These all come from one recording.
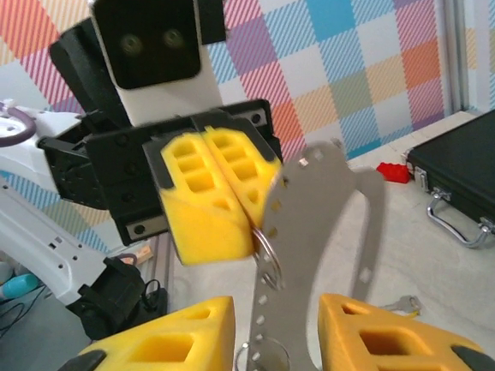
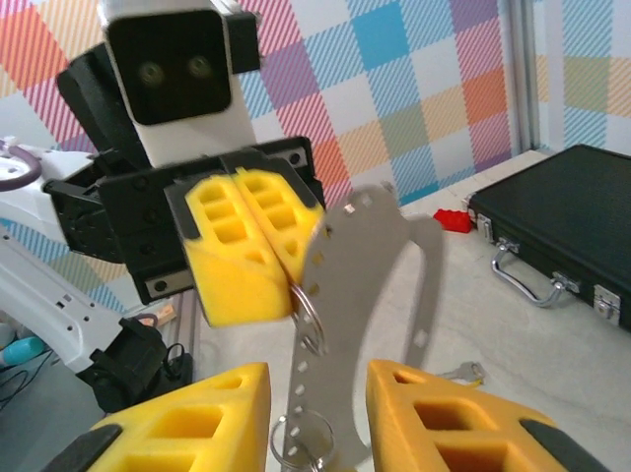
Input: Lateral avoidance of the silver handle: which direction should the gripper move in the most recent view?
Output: left
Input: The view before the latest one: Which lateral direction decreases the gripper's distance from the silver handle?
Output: right
